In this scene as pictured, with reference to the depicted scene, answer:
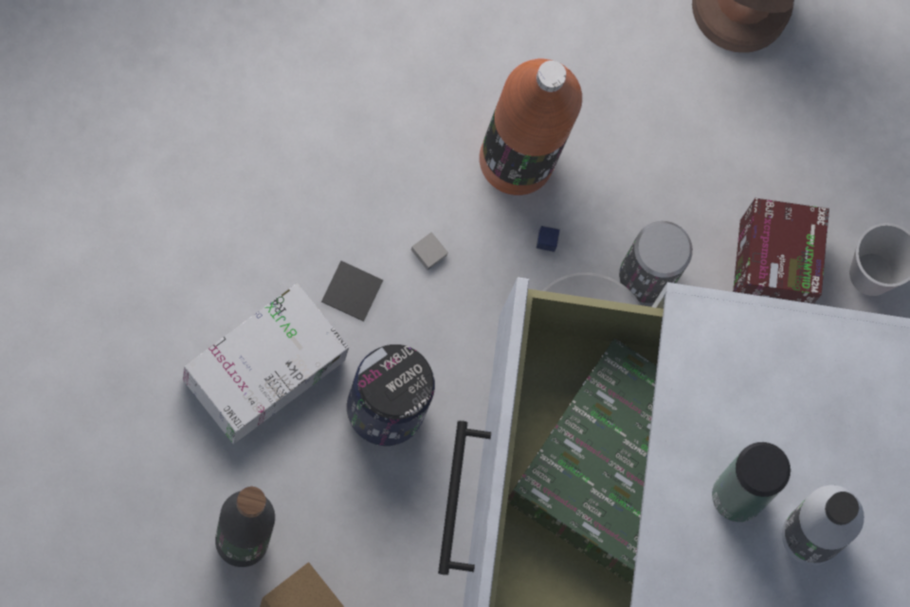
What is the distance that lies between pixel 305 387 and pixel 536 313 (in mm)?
447

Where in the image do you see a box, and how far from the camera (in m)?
[264, 363], 3.766 m

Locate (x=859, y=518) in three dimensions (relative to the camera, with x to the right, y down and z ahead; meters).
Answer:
(0.383, 0.203, 3.211)

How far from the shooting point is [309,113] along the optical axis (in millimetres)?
3912

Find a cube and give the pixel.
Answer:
(548, 238)

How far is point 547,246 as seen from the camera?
3882mm

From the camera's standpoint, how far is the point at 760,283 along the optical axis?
381.9 cm

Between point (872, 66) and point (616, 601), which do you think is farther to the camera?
point (872, 66)

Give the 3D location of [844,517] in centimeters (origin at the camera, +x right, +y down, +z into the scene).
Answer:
(36.5, 20.0, 317.7)

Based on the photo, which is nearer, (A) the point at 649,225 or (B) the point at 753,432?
(B) the point at 753,432

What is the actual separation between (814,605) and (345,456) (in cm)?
70.8

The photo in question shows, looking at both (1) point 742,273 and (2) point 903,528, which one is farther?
(1) point 742,273

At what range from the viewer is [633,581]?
3296 millimetres

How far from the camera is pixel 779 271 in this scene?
3.825m

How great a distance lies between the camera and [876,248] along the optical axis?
3.921 metres

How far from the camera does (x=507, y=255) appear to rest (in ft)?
12.775

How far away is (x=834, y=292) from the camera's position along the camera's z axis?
392.4cm

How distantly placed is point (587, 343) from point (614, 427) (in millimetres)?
120

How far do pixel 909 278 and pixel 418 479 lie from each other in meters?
0.602
